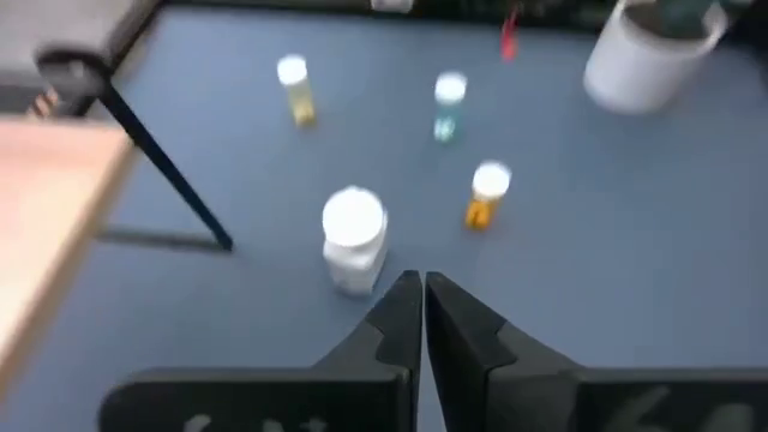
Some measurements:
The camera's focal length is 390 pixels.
1. If this image had been mistakenly mirrored left-to-right, on which side of the orange bottle seen at x=492, y=179 would the white cap seen at x=353, y=210 appear, left or right?
right
2. Once the picture is given a quarter turn to the right, is the white cap seen at x=353, y=210 positioned higher or lower than the orange bottle seen at x=492, y=179?
higher
